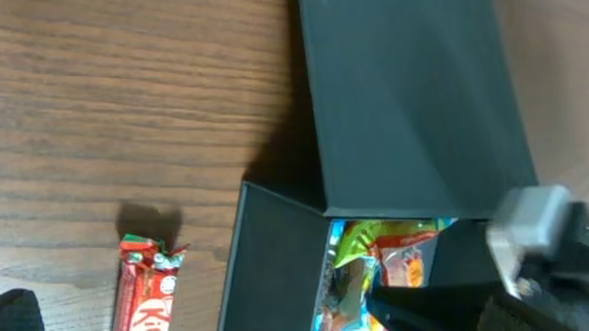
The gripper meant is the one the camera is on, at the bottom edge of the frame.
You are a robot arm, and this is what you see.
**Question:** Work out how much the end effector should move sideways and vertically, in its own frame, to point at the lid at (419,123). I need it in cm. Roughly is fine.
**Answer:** Right 10 cm, down 3 cm

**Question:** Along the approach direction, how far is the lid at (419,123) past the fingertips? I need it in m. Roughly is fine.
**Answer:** 0.18 m

